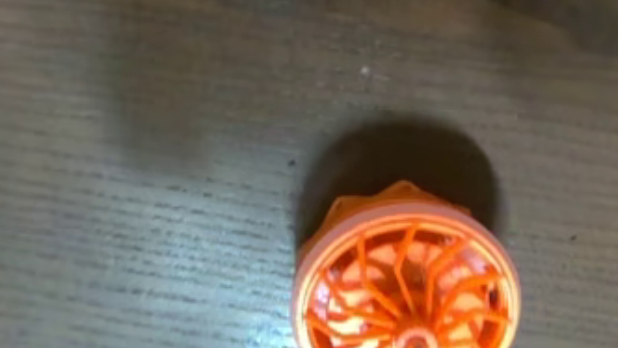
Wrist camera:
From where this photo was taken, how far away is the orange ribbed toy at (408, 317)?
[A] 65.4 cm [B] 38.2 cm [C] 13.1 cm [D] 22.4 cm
C
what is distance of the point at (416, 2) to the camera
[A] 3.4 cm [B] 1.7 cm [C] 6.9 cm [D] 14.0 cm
D
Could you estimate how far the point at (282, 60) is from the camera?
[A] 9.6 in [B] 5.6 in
B
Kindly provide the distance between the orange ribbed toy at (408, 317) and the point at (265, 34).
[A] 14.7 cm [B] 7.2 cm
B
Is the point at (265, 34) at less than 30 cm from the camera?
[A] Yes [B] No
A
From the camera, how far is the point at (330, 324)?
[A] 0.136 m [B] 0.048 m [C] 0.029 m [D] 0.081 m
A
